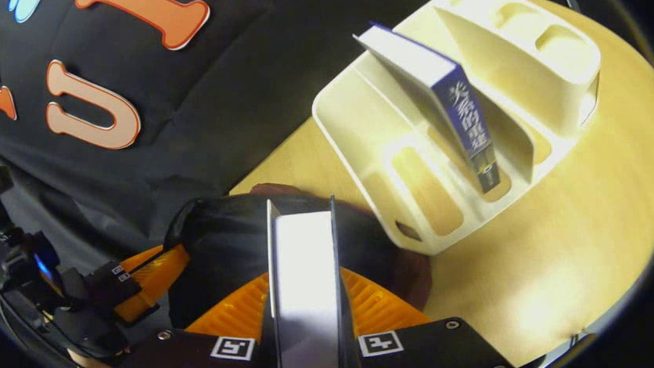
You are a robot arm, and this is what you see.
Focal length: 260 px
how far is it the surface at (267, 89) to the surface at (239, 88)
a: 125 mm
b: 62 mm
b
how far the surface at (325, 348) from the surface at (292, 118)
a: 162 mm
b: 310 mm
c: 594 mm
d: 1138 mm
c
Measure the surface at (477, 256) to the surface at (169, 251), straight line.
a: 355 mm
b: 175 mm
a
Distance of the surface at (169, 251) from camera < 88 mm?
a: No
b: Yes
a
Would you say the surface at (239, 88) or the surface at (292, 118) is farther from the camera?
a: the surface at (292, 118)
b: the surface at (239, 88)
a
